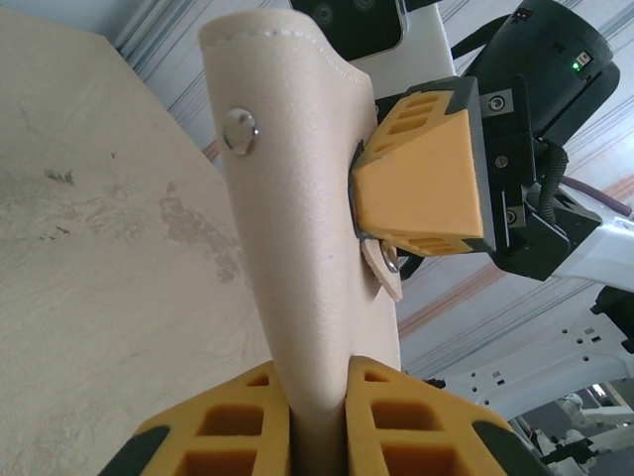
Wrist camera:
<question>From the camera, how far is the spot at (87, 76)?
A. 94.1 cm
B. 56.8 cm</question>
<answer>B.</answer>
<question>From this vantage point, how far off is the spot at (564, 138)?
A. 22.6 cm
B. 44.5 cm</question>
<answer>A.</answer>
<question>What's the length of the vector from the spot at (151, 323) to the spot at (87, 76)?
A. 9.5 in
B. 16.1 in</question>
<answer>B.</answer>
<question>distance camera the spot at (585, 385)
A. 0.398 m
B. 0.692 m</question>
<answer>A.</answer>
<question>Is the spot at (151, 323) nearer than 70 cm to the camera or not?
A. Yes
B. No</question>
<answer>A.</answer>
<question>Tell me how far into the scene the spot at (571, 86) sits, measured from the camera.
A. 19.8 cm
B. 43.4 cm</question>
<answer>A.</answer>
